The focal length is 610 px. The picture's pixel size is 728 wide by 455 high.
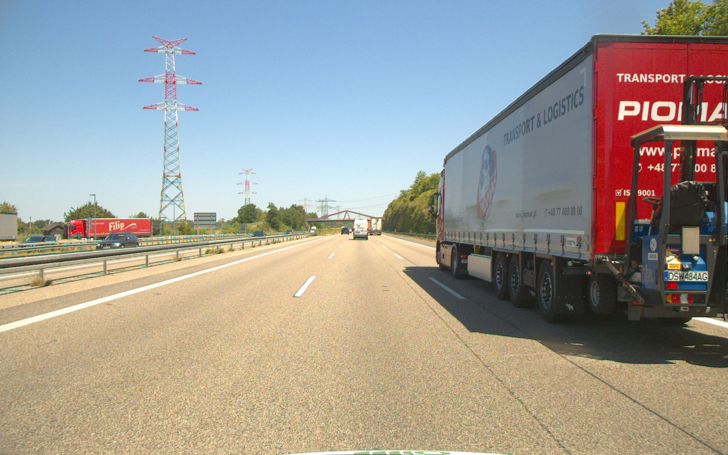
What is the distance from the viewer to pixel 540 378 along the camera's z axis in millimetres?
6347

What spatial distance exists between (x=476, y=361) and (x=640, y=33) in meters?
4.14

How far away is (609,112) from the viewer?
7841 mm

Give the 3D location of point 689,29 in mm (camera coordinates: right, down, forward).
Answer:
(3758, -2185, 7213)

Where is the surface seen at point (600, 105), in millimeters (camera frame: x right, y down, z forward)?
(3060, -1495, 8112)

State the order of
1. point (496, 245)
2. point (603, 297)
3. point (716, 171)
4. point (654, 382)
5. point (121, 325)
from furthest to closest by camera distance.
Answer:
point (496, 245), point (121, 325), point (603, 297), point (716, 171), point (654, 382)

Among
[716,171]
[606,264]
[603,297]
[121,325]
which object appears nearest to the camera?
[716,171]

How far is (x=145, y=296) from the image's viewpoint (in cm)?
1342

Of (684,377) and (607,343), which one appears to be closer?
(684,377)

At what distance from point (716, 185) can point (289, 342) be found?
5.38m

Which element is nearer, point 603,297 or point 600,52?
point 600,52

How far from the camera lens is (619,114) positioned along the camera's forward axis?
749cm

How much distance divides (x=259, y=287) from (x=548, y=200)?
8055mm

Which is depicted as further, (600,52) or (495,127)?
(495,127)

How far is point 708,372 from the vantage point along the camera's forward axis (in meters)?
6.78

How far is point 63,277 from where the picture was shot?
18947 mm

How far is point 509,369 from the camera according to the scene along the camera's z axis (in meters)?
6.87

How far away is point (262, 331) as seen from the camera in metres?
9.14

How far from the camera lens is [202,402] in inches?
218

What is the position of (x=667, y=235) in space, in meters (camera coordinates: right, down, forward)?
(3.48, 0.13, 7.17)

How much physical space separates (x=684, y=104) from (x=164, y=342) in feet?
23.3

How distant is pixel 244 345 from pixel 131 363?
156cm

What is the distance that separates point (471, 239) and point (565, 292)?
23.8 ft
